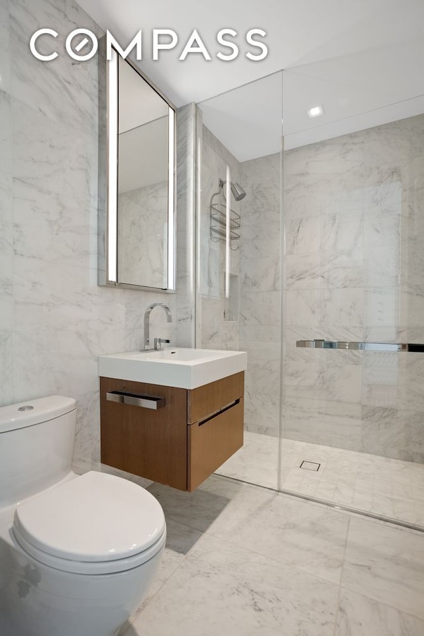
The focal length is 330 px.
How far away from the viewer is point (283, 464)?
2.07m

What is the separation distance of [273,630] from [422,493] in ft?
3.97

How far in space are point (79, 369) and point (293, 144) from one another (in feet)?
5.93

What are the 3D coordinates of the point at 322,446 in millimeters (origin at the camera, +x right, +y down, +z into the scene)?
(691, 798, 2043)

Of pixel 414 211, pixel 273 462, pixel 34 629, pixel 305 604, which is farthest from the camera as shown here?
pixel 273 462

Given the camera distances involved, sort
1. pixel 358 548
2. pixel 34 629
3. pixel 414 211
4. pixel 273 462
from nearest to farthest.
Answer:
pixel 34 629
pixel 358 548
pixel 414 211
pixel 273 462

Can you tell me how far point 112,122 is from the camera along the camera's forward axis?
5.66ft

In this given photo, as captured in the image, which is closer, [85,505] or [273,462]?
[85,505]

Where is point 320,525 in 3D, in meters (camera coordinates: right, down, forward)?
(0.55, 1.05, 1.67)

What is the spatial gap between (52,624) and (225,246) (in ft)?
6.54

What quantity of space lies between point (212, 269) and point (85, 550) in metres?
1.77

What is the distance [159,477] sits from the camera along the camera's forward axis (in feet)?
4.96

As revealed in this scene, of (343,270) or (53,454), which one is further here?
(343,270)

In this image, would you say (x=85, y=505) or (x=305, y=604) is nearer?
(x=85, y=505)

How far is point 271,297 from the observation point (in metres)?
2.13

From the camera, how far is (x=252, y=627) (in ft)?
3.67

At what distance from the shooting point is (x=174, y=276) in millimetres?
2271

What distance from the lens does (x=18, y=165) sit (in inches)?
51.7

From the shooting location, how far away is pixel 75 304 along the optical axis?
1563mm

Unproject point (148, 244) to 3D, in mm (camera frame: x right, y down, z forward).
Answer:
(-395, -461, 2051)

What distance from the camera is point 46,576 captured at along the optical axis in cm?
86

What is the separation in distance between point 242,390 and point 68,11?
2.07 m

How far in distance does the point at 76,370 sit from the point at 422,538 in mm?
1849
